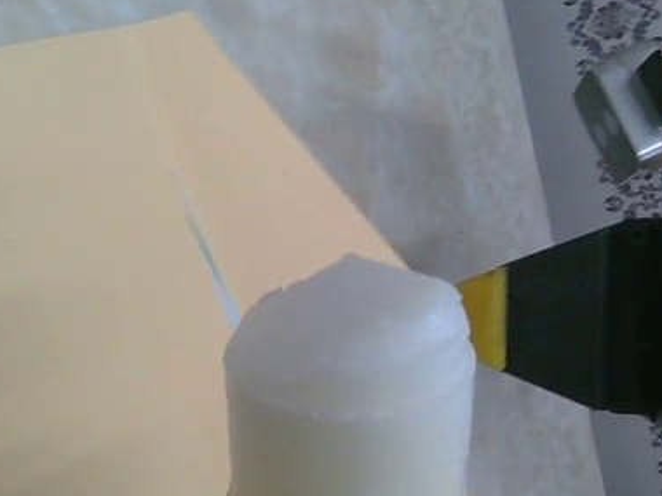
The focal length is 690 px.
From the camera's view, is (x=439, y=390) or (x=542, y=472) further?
(x=542, y=472)

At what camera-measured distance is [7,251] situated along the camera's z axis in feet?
0.442

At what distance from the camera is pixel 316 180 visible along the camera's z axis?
9.66 inches

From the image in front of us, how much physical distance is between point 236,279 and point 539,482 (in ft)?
0.956

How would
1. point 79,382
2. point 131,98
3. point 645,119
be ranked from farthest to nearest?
1. point 645,119
2. point 131,98
3. point 79,382

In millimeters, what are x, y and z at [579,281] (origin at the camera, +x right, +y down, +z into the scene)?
(81, 11, 221)

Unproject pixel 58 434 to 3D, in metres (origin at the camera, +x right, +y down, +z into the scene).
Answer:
(-0.054, 0.037, 0.135)

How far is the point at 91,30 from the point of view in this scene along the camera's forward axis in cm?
16.8

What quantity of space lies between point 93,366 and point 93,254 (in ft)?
0.081

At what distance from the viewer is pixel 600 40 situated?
0.581m

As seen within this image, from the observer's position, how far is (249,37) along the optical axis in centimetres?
22.6

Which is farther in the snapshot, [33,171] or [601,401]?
[601,401]

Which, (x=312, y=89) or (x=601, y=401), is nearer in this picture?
(x=601, y=401)

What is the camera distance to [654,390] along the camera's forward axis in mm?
218

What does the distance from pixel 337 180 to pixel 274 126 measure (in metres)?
0.040

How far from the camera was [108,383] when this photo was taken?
0.148 m

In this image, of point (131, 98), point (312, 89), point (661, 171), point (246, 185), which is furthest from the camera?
point (661, 171)

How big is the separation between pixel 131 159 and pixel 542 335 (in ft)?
0.453

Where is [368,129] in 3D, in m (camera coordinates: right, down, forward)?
(0.016, -0.049, 0.290)

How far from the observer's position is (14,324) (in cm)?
13.2

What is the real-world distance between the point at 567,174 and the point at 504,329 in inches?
16.47

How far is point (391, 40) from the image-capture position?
33.1cm

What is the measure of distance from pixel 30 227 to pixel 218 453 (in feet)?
0.237
